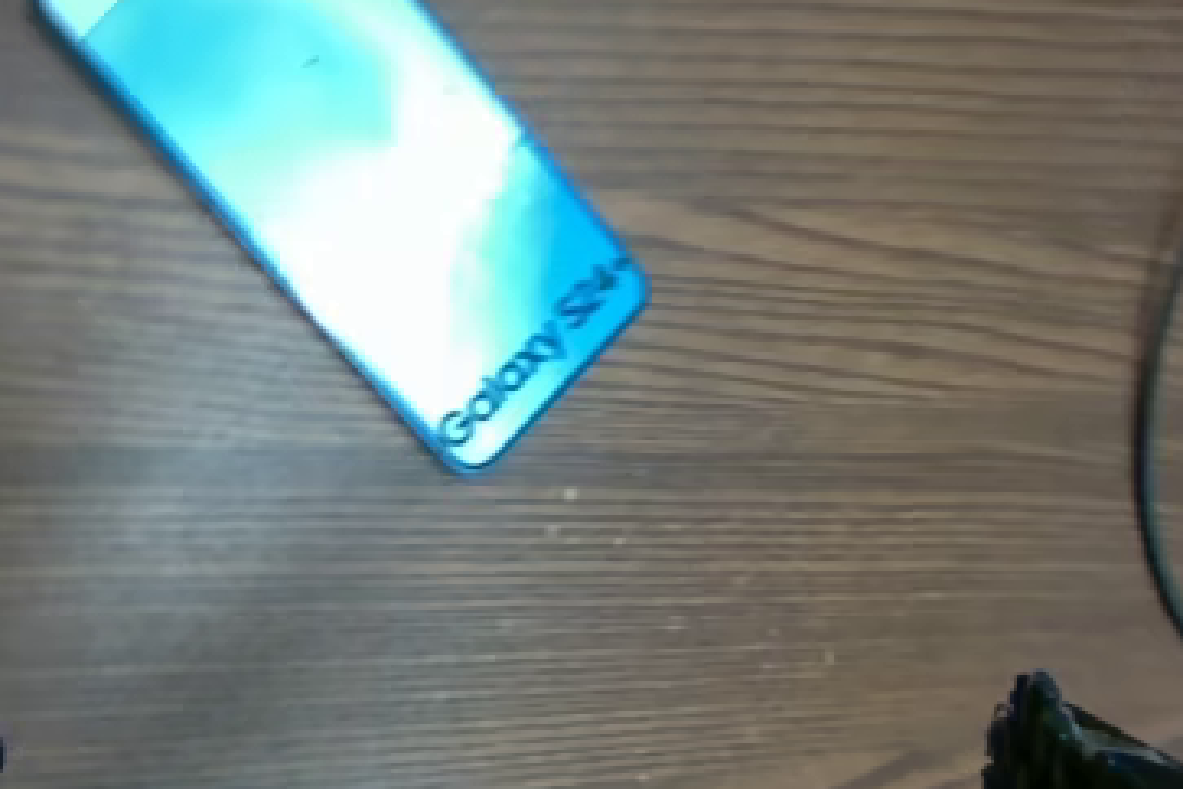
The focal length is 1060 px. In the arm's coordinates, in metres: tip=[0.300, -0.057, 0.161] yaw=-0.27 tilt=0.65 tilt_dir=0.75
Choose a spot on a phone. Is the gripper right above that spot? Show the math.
Phone: at (229, 8)
Where the gripper would land: (228, 566)
Gap right in the image: about -0.006 m
Gap up in the image: about 0.133 m
Image right, in the arm's axes = (cos(yaw), sin(yaw)) = (cos(-0.27), sin(-0.27)) = (0.964, -0.267)
Image up, in the arm's axes = (-sin(yaw), cos(yaw)) = (0.267, 0.964)
Move = gap right * image right + gap up * image up = -0.006 * (0.964, -0.267) + 0.133 * (0.267, 0.964) = (0.030, 0.130) m
New position = tip + move = (0.300, -0.057) + (0.030, 0.130) = (0.330, 0.073) m
Length of the move = sqrt(0.030^2 + 0.130^2) = 0.133 m
Lined up (within 0.02 m)? 0.133 >= 0.02, so no
